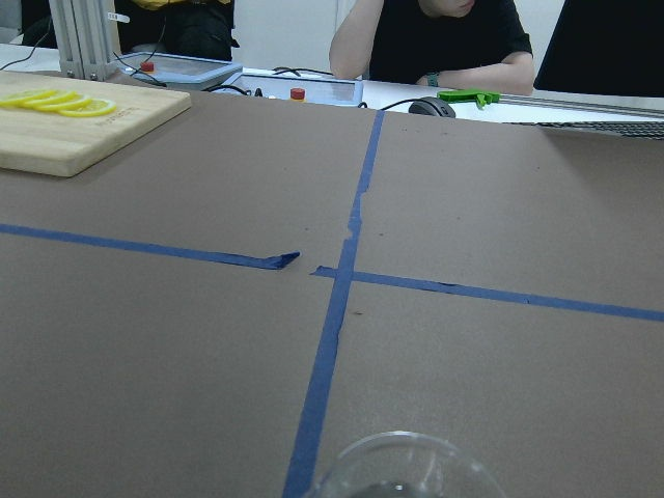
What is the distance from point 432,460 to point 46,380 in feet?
0.564

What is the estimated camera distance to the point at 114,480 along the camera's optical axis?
17.7cm

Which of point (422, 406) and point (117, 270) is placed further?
point (117, 270)

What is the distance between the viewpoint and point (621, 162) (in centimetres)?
53.5

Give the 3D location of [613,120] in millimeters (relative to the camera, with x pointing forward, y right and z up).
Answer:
(1079, 632, 285)

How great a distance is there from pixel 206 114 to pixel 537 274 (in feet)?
1.385

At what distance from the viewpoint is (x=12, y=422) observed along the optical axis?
19.4cm

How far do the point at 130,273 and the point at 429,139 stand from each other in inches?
14.95

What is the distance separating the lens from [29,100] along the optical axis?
0.484 metres

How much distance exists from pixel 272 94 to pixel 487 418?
2.796 ft

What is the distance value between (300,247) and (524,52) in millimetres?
1158

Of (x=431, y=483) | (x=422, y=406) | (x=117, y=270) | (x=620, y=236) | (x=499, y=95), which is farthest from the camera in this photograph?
(x=499, y=95)

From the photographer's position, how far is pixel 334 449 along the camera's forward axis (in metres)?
0.195

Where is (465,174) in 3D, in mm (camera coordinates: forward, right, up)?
(467, 129, 71)

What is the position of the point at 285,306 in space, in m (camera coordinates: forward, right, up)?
(0.273, -0.027, -0.034)

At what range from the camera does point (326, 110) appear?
0.626m

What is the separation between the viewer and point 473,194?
1.408 feet

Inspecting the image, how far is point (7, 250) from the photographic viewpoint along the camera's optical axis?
0.300 metres

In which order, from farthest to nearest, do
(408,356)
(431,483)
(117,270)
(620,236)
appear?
(620,236), (117,270), (408,356), (431,483)

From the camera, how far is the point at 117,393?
211 mm

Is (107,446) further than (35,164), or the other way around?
(35,164)

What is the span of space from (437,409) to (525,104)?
111.9cm

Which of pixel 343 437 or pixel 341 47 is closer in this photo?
pixel 343 437
